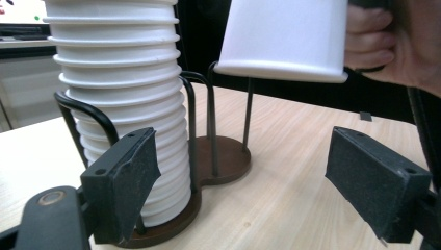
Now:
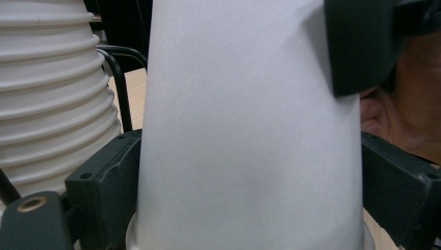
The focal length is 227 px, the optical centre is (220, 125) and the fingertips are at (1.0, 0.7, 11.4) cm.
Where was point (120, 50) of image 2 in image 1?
[189, 74]
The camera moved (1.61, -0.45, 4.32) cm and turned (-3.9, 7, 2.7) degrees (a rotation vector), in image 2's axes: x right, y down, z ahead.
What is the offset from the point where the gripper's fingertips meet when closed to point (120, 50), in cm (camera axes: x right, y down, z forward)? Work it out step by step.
In image 1: (189, 74)
Lens distortion: small
Without the rotation = (189, 74) rotated by (3.9, -7, -2.7) degrees = (156, 58)
Parallax in x = 156 - 120 = 36 px
Pixels from centre = 156 - 220 = -64 px
Depth = (focal length * move right - pixels from centre * move ahead) / parallax = (227 * 1.61 - (-64) * 4.32) / 36 = (365.47 - (-276.48)) / 36 = 641.95 / 36 = 17.8 cm
Right of the camera ~ -8.0 cm
Down from the camera ~ -5.9 cm
From the fingertips = (right, down, depth) - fingertips = (-8.0, -5.9, 17.8) - (1.0, 0.7, 11.4) = (-9.0, -6.6, 6.4) cm
Would closing now pinch that exact spot? no
